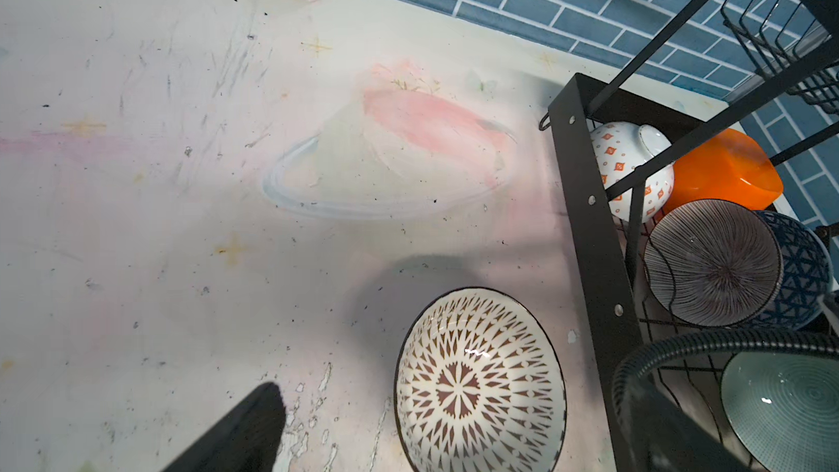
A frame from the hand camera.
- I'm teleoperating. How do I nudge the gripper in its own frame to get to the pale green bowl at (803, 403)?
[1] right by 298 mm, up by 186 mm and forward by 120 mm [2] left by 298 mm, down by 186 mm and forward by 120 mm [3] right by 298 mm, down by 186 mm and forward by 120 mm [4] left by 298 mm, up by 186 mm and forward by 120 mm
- 3
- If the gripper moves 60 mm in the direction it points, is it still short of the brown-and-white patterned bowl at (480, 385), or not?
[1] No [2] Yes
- 2
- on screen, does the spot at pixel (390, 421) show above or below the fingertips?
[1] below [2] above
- 1
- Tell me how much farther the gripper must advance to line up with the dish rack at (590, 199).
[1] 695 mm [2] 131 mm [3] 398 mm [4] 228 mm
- 4
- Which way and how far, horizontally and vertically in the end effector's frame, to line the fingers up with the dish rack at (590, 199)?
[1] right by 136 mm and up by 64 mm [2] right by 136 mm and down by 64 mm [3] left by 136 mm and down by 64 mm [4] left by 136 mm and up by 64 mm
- 2
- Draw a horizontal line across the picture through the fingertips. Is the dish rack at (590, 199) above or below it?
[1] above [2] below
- 1
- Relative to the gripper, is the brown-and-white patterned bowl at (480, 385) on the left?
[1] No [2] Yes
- 1
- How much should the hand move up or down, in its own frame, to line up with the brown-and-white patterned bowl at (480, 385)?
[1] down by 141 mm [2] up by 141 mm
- 1
